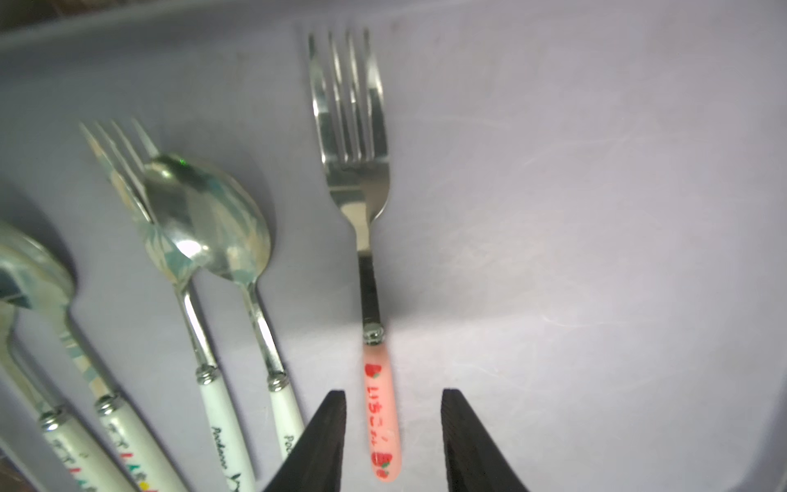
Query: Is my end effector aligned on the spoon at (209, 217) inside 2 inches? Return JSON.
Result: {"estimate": false}
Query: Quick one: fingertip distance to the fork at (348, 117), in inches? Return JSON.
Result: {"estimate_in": 3.6}
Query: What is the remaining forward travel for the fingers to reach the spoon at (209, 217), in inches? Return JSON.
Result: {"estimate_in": 0.8}
